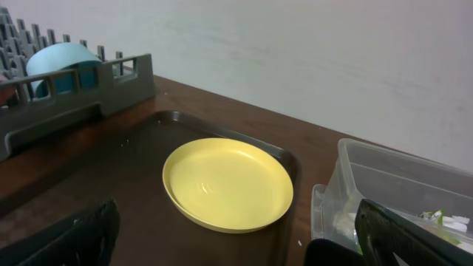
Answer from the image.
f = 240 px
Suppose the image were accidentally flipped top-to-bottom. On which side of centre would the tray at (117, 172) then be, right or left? left
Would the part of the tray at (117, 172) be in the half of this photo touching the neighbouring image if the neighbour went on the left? yes
